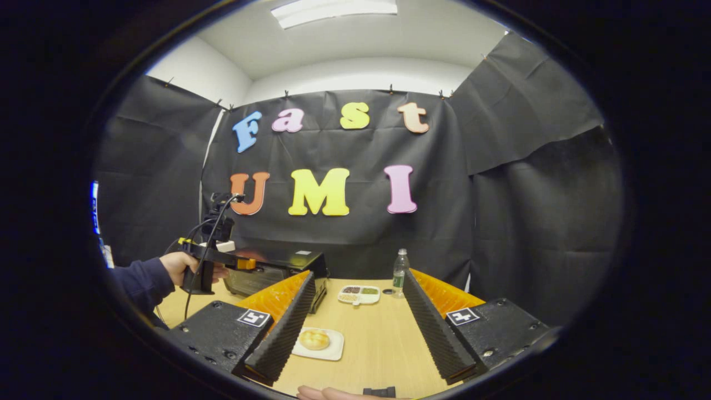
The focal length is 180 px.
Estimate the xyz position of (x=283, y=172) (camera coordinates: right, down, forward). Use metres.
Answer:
(-0.447, -0.211, 1.009)

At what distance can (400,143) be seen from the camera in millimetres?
996

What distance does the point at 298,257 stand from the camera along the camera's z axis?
0.556 meters

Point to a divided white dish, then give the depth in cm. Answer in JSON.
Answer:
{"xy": [358, 294], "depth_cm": 60.3}

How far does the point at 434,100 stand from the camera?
1.014 m

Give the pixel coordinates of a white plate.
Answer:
(333, 351)

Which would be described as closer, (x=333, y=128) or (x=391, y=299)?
(x=391, y=299)

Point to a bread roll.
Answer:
(314, 338)

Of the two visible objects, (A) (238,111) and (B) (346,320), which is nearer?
(B) (346,320)

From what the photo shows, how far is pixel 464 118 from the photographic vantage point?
34.55 inches

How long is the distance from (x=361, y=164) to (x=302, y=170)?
1.151ft

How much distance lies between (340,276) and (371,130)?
0.999 metres

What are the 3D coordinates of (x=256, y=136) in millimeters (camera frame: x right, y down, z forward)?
(-701, -525, 1023)

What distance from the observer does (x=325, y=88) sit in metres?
1.170

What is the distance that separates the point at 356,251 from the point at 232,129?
136.2cm

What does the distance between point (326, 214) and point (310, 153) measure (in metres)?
0.434

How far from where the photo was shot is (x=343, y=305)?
1.762 feet

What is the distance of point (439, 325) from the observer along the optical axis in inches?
2.44

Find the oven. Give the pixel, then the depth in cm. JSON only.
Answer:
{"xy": [278, 266], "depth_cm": 45.0}

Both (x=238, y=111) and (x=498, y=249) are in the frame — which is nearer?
(x=498, y=249)

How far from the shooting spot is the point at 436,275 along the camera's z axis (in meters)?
0.878
